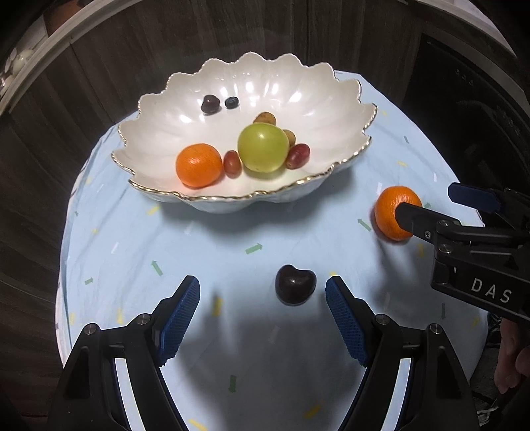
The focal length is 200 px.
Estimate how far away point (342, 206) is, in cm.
18.2
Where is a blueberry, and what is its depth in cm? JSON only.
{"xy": [232, 102], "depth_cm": 25.6}
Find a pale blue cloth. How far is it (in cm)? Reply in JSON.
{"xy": [291, 365], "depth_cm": 12.4}
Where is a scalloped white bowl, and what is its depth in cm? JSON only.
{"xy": [326, 115], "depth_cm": 22.3}
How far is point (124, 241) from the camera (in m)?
0.182
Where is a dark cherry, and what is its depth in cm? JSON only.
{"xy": [295, 284], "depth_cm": 13.5}
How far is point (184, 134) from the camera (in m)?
0.244
